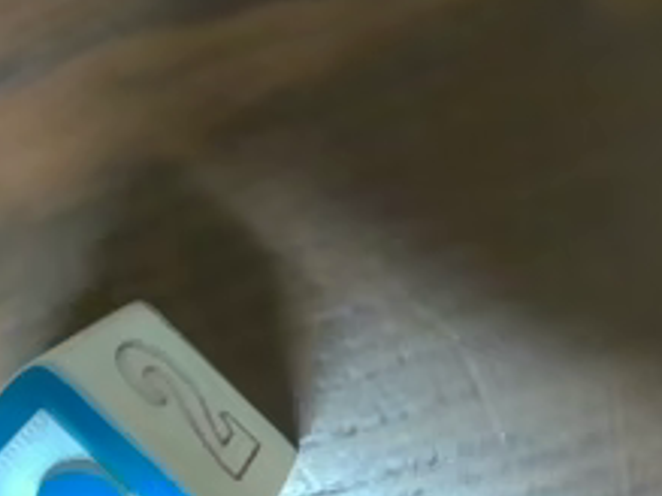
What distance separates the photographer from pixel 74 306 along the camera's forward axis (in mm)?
127

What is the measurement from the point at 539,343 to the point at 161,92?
5.5cm

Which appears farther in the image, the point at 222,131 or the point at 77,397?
the point at 222,131

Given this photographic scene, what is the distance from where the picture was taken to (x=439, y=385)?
0.396 ft

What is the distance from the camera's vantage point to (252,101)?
11.9cm

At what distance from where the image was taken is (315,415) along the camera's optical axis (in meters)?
0.12

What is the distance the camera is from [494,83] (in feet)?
0.38

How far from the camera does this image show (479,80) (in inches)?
4.52

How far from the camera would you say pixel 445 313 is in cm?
12.0

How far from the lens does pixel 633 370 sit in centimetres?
11.7

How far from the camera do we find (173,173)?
0.12 meters

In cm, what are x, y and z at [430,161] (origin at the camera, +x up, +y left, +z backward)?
(1.0, -1.2, -11.7)

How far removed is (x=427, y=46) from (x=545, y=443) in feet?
0.16

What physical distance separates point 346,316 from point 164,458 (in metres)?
0.03

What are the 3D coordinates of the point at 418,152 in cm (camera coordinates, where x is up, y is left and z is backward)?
(1.1, -1.0, -11.7)

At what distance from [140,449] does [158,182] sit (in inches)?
1.55

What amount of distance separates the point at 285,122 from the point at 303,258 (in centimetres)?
1.7

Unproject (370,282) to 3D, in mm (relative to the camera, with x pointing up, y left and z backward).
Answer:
(-4, -5, -120)

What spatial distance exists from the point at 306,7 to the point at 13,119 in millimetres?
40
